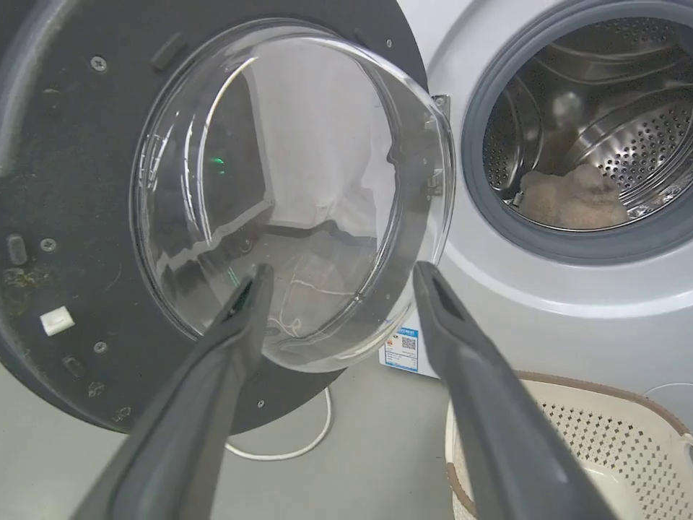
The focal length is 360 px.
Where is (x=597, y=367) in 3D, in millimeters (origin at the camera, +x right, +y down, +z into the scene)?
(400, 173, 551)

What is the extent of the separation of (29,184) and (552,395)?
2.152 ft

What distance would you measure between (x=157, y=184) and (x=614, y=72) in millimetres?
833

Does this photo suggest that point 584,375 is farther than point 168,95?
Yes

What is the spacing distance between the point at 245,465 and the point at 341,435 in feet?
0.577

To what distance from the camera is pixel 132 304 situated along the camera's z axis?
0.235 meters

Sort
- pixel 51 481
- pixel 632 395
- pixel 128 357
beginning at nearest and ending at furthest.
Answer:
pixel 128 357 → pixel 632 395 → pixel 51 481

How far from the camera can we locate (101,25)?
0.187m

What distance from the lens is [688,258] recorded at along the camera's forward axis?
44.3 centimetres

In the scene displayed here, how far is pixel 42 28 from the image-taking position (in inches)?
6.75

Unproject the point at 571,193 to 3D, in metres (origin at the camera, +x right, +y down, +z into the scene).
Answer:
(0.403, -0.119, 0.618)

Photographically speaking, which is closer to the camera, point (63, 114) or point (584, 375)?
point (63, 114)

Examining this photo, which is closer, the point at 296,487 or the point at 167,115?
the point at 167,115

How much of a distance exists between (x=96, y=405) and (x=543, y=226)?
0.623 meters

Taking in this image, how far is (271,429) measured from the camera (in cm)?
68.0

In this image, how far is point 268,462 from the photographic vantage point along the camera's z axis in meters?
0.626

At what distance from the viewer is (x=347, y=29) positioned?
0.289 m

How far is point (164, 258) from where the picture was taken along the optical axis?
23.5cm

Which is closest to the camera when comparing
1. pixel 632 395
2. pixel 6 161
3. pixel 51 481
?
pixel 6 161

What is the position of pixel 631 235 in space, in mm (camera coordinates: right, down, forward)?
(404, -35, 485)

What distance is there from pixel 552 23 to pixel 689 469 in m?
0.564

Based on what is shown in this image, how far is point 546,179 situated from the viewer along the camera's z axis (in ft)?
2.358

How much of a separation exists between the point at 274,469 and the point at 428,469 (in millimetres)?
262
